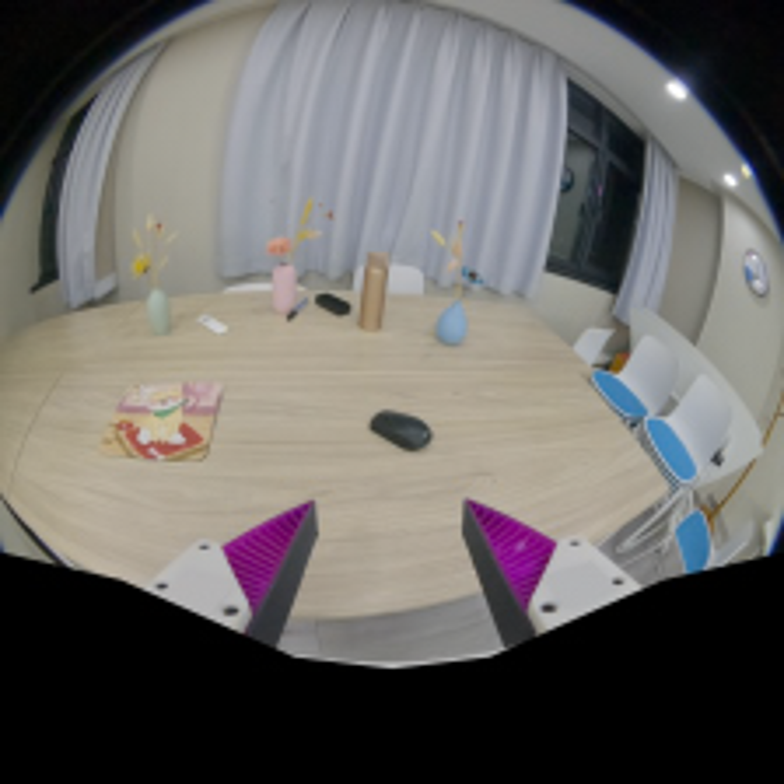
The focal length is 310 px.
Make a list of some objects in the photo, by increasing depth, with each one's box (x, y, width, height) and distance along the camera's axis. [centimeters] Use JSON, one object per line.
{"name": "colorful cartoon mouse pad", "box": [102, 382, 118, 80], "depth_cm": 44.6}
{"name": "black computer mouse", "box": [371, 410, 63, 42], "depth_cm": 50.0}
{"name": "green vase", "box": [147, 287, 25, 49], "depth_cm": 62.4}
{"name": "white remote control", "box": [196, 315, 32, 17], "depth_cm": 73.3}
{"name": "pink vase", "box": [273, 262, 25, 53], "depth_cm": 77.6}
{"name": "blue vase", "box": [438, 301, 31, 45], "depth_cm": 78.3}
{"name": "white blue chair", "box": [592, 336, 87, 91], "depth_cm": 138.3}
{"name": "white blue chair", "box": [574, 329, 42, 35], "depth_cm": 142.0}
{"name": "white blue chair", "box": [354, 262, 70, 32], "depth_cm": 143.2}

